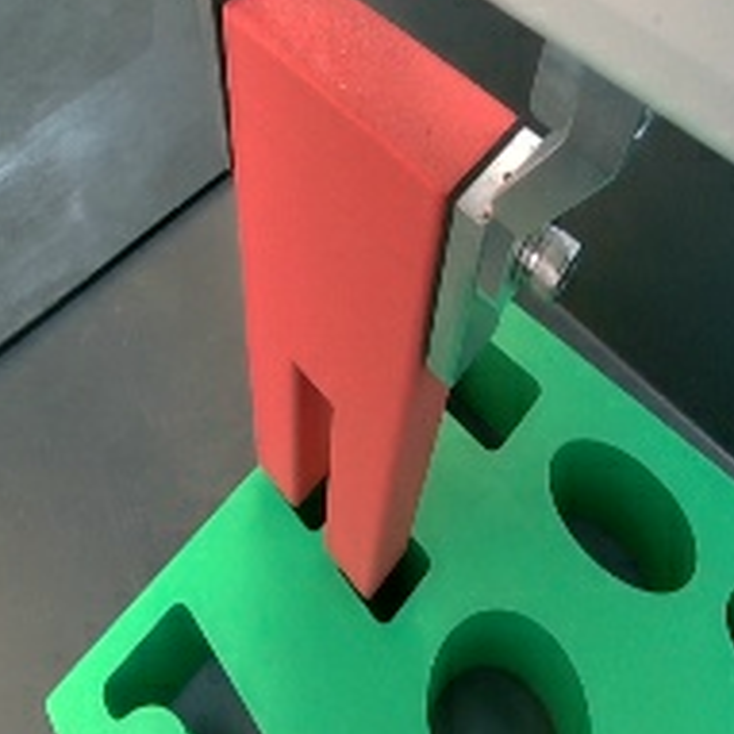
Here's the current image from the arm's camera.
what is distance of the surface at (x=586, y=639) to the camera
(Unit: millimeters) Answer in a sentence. The surface at (x=586, y=639) sits 216 mm from the camera.
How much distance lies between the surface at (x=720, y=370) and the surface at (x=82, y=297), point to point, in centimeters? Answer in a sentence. Measured in 3D, the distance from the surface at (x=720, y=370) to the surface at (x=82, y=297) is 36.1 cm.
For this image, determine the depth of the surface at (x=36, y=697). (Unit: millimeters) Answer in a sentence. The z-distance from the camera to the surface at (x=36, y=697) is 266 mm.
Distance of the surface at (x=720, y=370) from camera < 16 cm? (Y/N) N
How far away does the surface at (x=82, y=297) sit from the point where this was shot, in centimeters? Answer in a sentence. From where the picture was taken, the surface at (x=82, y=297) is about 37.7 cm away.
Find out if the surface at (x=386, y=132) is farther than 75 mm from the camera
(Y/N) Y
